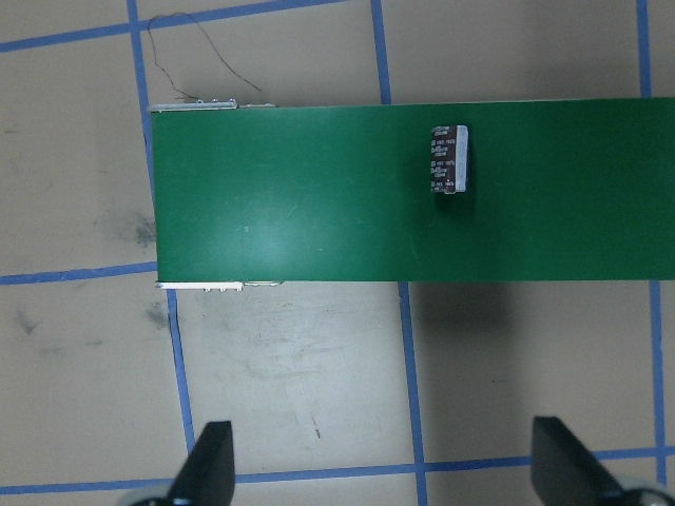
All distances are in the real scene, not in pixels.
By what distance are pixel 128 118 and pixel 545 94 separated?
1.361 feet

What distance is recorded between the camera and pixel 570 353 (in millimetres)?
486

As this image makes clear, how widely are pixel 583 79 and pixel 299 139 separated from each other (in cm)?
27.8

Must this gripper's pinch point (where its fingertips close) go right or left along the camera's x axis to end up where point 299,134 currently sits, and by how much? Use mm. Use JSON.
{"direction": "left", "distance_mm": 49}

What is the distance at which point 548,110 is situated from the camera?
1.331 feet

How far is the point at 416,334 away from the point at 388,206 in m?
0.15

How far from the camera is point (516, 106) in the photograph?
40.7cm

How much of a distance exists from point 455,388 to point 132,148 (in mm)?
412

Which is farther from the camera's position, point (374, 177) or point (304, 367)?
point (304, 367)

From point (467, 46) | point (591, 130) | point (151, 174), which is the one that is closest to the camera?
point (591, 130)

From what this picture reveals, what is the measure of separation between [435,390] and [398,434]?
6.1 cm

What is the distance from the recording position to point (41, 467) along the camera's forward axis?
541mm

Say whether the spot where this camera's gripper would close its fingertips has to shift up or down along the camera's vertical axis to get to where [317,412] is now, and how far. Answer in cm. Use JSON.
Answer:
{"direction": "down", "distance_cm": 11.0}

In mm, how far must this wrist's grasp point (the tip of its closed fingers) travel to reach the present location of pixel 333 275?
266

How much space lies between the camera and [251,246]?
0.43 metres

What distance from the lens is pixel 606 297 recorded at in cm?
47.9

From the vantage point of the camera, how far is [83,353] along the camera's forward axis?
52.5 centimetres

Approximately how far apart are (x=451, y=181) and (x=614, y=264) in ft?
0.51

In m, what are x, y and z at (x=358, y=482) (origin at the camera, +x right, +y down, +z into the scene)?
(0.017, 0.243, 0.515)

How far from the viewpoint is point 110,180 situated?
1.657ft

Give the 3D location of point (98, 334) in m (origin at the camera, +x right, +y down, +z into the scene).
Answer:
(-0.261, 0.088, 0.522)

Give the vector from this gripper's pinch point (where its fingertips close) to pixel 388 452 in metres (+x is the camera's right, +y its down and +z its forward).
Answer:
(0.037, 0.151, 0.349)

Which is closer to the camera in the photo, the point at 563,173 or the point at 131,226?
the point at 563,173

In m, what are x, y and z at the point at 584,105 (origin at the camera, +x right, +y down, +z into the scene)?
(0.201, -0.121, 0.404)

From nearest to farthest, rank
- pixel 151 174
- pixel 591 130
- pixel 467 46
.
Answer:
1. pixel 591 130
2. pixel 467 46
3. pixel 151 174

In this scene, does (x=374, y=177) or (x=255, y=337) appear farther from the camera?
(x=255, y=337)

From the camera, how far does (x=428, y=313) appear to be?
1.618 feet
